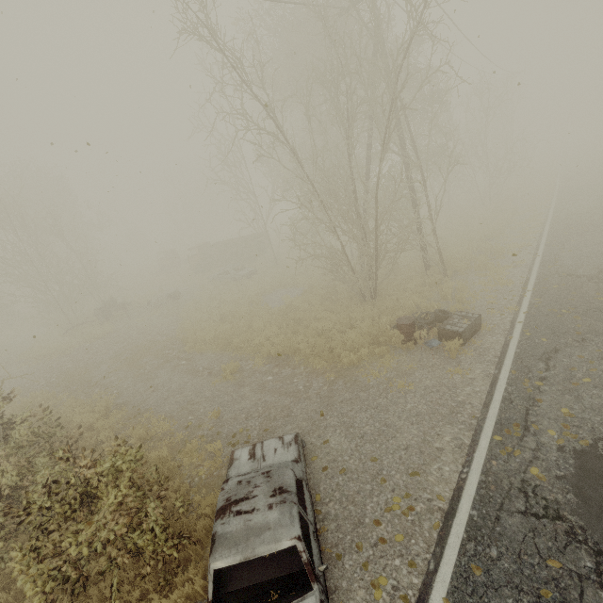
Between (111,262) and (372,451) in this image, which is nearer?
(372,451)

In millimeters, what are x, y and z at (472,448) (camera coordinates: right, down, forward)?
(3381, 2915, 5961)

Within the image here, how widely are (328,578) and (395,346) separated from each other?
672cm

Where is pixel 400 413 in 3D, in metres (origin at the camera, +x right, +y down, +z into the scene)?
(2.44, 2.74, 7.40)

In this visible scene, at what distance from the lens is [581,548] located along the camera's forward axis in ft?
13.5

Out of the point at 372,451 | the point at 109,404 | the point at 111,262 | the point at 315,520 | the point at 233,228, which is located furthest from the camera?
the point at 233,228

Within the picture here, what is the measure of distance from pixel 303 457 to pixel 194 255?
26791mm

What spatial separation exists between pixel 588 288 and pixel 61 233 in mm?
29757

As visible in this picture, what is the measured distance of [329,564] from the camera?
4.86 metres

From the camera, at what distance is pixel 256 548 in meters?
4.23

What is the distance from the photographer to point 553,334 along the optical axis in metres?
8.34

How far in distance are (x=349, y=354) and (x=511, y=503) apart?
6.03m

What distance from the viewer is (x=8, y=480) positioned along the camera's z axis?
622 cm

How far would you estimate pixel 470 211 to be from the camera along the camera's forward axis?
25.5 metres

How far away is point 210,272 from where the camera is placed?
28.8m

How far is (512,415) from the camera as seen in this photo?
6.36 m

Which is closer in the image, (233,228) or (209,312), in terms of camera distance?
(209,312)

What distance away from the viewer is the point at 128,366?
1437 cm

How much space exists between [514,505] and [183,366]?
467 inches

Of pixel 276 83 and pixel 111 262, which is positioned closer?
pixel 276 83

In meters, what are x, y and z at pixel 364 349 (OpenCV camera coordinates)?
(2.06, 1.57, 9.93)

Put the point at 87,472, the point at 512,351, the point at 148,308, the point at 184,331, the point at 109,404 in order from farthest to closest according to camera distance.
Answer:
the point at 148,308 > the point at 184,331 > the point at 109,404 > the point at 512,351 > the point at 87,472
